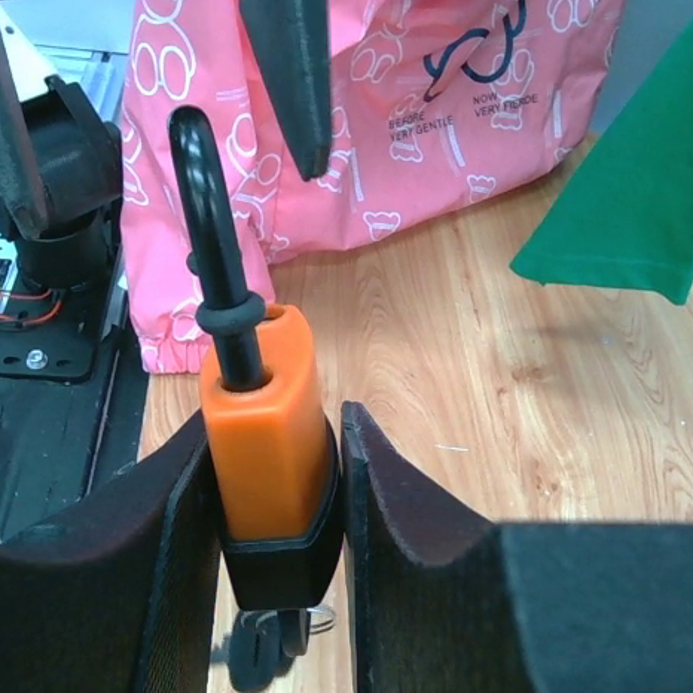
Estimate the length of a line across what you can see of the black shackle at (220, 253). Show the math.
True span: about 4.2 cm
Edge pixels: (199, 111), (242, 390)
Apparent span = sqrt((242 - 199)^2 + (390 - 111)^2) = 282 px
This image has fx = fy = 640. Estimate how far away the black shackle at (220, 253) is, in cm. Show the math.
Distance = focal length * true span / apparent span = 640 * 4.2 / 282 = 9.5 cm
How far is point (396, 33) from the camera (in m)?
0.443
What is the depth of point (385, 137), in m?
0.512
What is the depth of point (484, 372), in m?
0.485
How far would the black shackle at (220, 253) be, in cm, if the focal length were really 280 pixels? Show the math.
Distance = focal length * true span / apparent span = 280 * 4.2 / 282 = 4.2 cm
